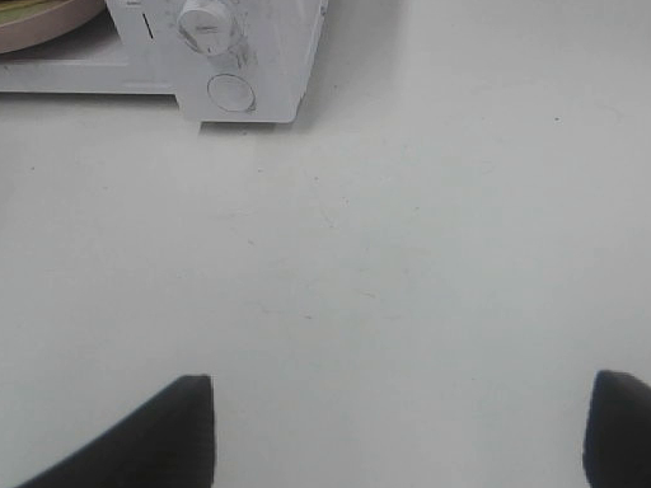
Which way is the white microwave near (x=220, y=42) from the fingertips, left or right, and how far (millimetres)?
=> left: 119 mm
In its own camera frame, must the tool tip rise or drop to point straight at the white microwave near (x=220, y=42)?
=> up
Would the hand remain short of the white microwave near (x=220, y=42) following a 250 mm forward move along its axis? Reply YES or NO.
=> YES
